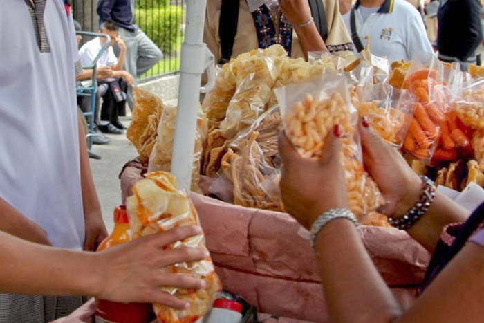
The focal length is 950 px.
### Please, the length of the red bottle cap seen at (227, 305)?
1. 4 centimetres 2. 8 centimetres
1.

### Please, the length of the beaded bracelet seen at (417, 207)?
1. 8 centimetres 2. 4 centimetres
1.

### Please, the length of the bag of orange puffed snacks seen at (315, 129)?
1. 20 centimetres 2. 41 centimetres
1.

### I want to know how far the red bottle cap seen at (227, 305) is from the camera.
1. 141 centimetres 2. 94 centimetres 3. 322 centimetres 4. 214 centimetres
1.

### What is the distance between the camera and the beaded bracelet seen at (417, 207)?
1. 137 centimetres 2. 93 centimetres
1.

